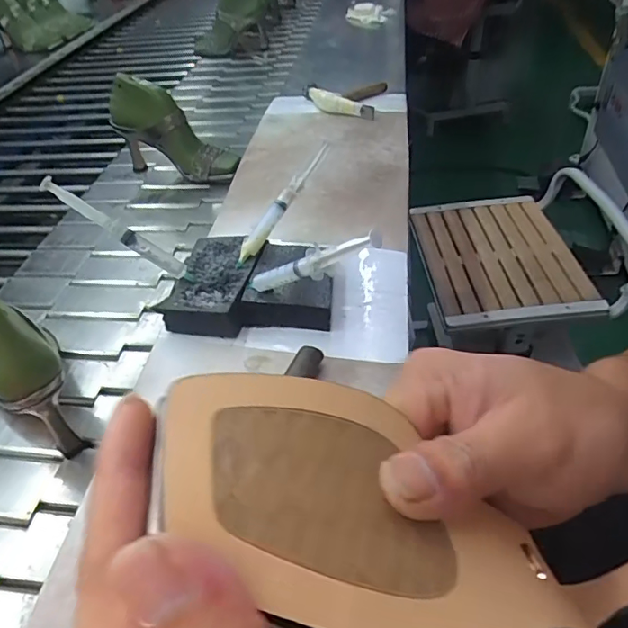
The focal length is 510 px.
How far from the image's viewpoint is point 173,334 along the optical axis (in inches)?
20.27

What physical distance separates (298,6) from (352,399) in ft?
6.67

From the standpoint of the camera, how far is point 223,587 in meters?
0.12

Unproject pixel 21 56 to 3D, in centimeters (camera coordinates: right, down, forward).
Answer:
(-89.5, -78.8, 156.2)

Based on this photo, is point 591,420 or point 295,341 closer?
point 591,420

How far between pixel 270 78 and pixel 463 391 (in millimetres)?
1219

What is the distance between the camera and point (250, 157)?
2.646 feet

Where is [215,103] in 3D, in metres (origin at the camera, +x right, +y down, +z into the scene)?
(-0.223, -0.475, 1.156)

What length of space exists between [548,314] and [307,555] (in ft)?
2.72

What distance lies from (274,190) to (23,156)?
0.68 metres

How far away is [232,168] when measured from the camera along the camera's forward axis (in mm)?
860

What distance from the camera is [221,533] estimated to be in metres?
0.14

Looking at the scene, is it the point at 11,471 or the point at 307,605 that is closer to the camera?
the point at 307,605

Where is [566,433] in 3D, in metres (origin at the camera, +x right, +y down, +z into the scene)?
(0.090, 0.043, 0.183)

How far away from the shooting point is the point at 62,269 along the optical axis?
72.0 centimetres

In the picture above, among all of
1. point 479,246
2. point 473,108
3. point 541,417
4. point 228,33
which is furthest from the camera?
point 473,108

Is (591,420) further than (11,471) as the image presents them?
No

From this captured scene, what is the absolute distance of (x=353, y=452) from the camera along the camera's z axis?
17.2 centimetres

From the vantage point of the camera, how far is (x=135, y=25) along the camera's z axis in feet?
5.90

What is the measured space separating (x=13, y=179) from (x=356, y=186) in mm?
689

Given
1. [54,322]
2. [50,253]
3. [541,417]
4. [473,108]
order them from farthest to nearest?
[473,108]
[50,253]
[54,322]
[541,417]

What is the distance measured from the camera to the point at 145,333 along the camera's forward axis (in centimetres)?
60.5

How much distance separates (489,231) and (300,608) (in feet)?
3.37
